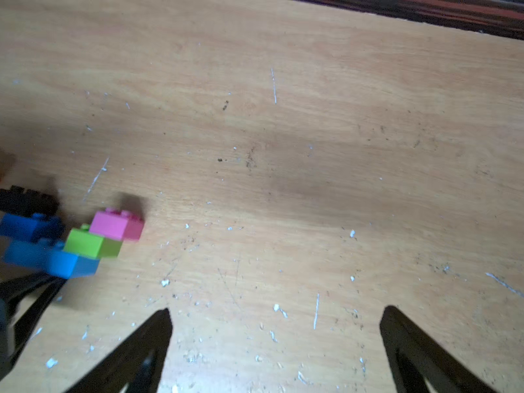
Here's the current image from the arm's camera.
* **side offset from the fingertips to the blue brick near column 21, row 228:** Left 229 mm
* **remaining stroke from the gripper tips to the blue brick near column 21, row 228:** 103 mm
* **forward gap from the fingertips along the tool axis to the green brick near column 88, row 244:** 90 mm
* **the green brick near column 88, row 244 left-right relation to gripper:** Left
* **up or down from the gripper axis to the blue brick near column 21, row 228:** Down
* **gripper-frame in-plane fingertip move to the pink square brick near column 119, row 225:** Left 139 mm and down 26 mm
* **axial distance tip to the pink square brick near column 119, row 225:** 105 mm
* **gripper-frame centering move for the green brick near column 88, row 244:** Left 160 mm and down 35 mm
